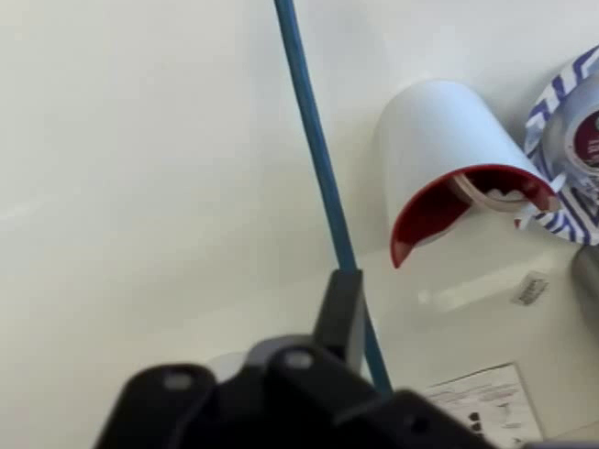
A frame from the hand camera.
### How far does the camera sit from point column 533, row 246, in cm? Number only.
47.1

### the camera and point column 325, row 10 less than 69 centimetres apart?
Yes

### Range to point column 430, row 334, in cm? Number only.
52.0

### How far is point column 18, row 389 away from point column 380, row 377, in cm? Number only.
30.7

### Point column 465, row 239 vs point column 380, row 377: how much deeper into the scene is the first, in cm? Number only.
12.1

